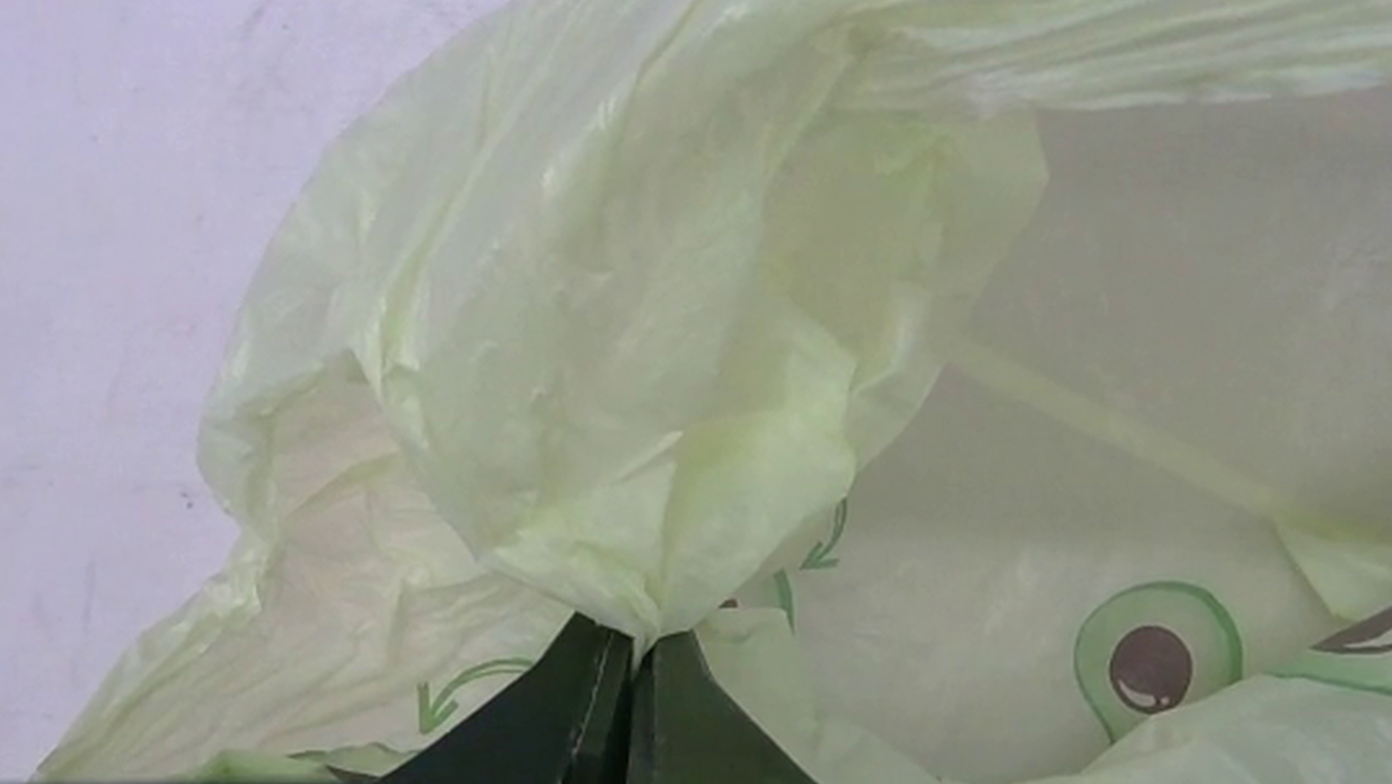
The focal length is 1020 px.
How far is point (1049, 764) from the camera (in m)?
0.24
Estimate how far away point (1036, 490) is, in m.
0.26
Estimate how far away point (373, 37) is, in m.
0.31
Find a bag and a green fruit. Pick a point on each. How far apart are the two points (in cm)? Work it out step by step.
Bag: at (697, 296), depth ≈ 11.5 cm
Green fruit: at (1157, 645), depth ≈ 24.7 cm
Difference in the image plane ≈ 13.0 cm
Depth difference = 24.7 − 11.5 = 13.2 cm
Straight-line distance = √(difference in the image plane² + depth difference²) = √(13.0² + 13.2²) = 18.5 cm
